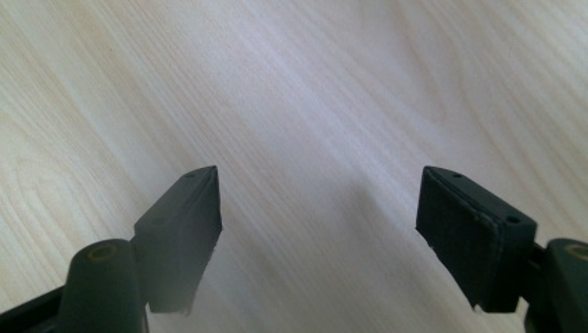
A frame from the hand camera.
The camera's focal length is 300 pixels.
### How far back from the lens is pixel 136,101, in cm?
14.2

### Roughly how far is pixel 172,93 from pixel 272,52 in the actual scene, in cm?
5.1

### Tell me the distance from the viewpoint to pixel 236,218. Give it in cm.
14.0

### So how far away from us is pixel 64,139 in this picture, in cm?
14.1

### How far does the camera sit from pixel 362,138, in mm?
142

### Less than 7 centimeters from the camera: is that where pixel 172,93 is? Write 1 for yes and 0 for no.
0

